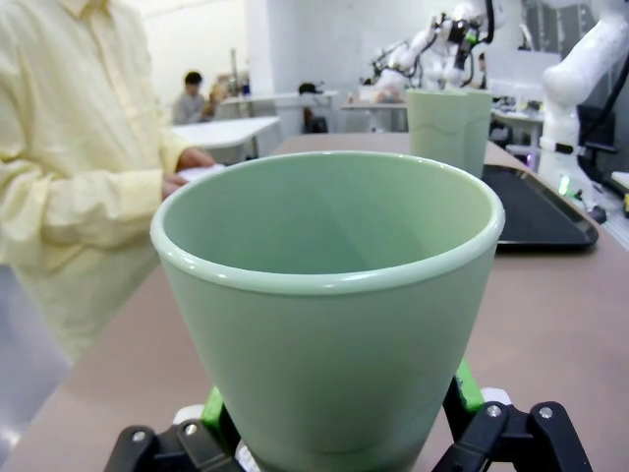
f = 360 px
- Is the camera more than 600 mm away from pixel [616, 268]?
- Nope.
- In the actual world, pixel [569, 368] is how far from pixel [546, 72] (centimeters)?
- Approx. 87.2 cm.
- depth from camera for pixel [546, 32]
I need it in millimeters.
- Approx. 3170 mm.
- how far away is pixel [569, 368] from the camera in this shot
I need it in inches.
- Approx. 8.3 in.
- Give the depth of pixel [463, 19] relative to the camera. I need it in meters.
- Approx. 0.759 m.
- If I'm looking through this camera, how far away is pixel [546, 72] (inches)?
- Approx. 29.1 in.
